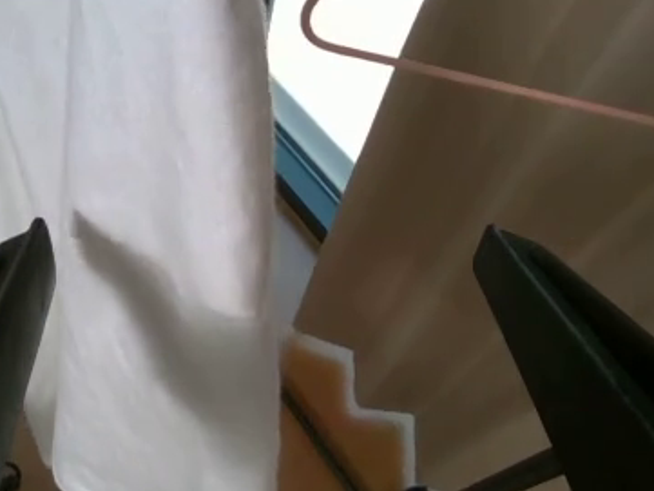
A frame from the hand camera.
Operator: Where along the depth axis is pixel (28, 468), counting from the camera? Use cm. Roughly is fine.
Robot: Roughly 100 centimeters from the viewpoint.
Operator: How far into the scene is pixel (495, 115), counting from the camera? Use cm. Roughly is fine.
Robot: Around 68 centimeters.
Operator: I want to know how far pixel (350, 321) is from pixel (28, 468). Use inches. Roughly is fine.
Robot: It's about 27 inches.
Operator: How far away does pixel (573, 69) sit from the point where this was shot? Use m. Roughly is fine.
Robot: I'd estimate 0.56 meters.
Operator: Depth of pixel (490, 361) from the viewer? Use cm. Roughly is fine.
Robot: 94 centimeters.
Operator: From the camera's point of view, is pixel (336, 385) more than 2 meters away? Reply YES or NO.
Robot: NO
